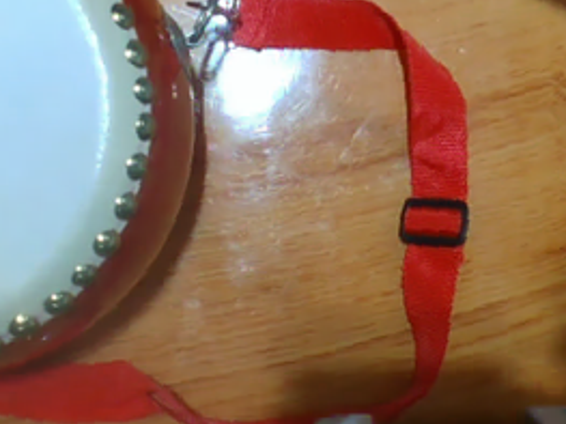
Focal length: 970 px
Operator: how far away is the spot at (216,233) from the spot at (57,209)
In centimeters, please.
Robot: ~12.2 cm.
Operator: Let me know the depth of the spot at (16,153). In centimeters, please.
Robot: ~30.7 cm.
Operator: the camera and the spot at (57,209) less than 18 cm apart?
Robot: No.
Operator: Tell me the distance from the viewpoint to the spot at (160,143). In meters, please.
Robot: ~0.325 m.
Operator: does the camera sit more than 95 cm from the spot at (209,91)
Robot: No.
